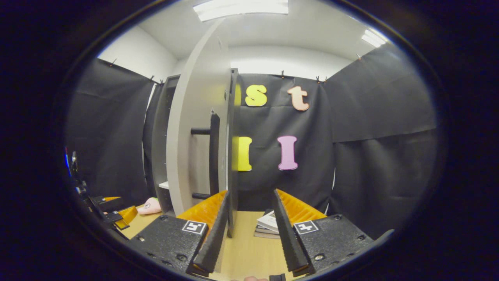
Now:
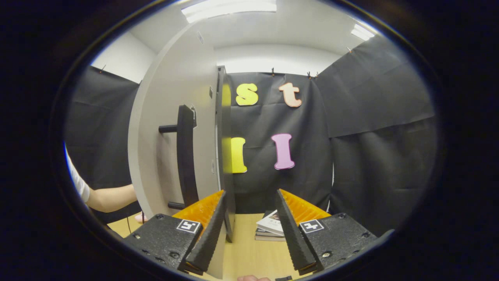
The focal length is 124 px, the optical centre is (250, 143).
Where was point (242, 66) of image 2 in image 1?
[253, 67]
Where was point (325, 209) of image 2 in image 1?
[323, 211]
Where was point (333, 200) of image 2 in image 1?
[332, 203]
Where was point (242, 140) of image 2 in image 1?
[249, 140]
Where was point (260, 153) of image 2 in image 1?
[265, 153]
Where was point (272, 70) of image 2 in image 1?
[282, 73]
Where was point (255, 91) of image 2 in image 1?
[264, 93]
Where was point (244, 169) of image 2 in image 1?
[249, 168]
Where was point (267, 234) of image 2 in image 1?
[266, 231]
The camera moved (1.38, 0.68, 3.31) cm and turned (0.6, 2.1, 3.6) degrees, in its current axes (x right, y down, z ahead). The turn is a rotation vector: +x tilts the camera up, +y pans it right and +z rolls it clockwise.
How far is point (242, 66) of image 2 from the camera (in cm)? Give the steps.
Same point in image 1: (253, 67)
Lens distortion: too large to triangulate
Estimated depth ~ 96.8 cm
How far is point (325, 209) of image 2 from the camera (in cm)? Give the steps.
Same point in image 1: (323, 211)
Lens distortion: too large to triangulate
Estimated depth ~ 77.5 cm
